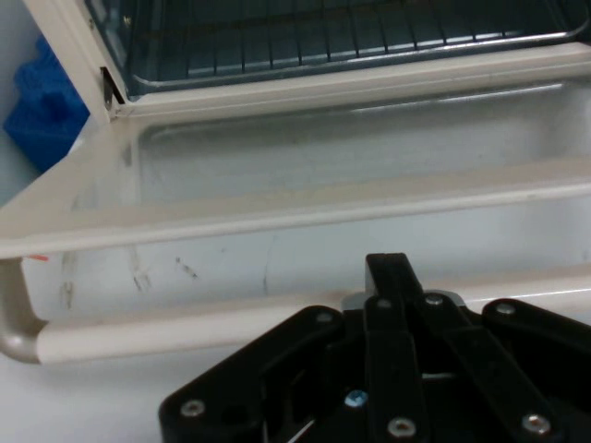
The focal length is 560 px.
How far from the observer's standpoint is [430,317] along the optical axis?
139 millimetres

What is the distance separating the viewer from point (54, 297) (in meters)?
0.431

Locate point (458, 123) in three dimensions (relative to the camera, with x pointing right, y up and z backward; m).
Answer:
(0.137, 0.083, -0.474)

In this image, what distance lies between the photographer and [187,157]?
485 millimetres

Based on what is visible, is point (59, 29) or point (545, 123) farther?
point (545, 123)

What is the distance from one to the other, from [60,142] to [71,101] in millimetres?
52

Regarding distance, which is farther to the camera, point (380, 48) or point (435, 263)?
point (380, 48)

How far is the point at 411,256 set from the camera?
0.416 m

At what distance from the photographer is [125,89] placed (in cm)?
46.5

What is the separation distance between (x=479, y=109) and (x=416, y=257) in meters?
0.154

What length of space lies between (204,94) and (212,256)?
0.445 feet

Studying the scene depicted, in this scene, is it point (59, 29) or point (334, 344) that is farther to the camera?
point (59, 29)

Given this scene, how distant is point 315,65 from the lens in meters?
0.466

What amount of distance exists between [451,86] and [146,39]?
26.6 cm

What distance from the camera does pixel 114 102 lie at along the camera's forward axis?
1.515 feet

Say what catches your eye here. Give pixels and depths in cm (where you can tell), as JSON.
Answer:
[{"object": "handle bar", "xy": [186, 329]}, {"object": "door pane", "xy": [323, 176], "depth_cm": 46.1}, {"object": "wire rack", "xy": [332, 38]}]

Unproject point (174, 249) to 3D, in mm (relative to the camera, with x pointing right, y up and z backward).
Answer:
(-96, -23, -442)

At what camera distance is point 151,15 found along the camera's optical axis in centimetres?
52.0
